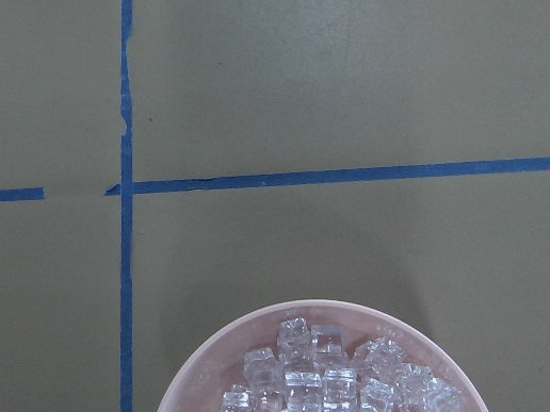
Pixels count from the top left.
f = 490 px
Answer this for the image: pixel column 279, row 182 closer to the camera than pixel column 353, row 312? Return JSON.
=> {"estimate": false}
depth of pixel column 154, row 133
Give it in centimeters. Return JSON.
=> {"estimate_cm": 40.9}
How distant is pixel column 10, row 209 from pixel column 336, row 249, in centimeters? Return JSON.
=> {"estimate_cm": 27.6}
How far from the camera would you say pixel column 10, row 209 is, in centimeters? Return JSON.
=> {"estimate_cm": 41.1}
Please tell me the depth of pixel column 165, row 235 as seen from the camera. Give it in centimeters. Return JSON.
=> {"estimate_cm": 40.0}
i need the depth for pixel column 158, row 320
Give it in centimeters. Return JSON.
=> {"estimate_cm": 39.3}
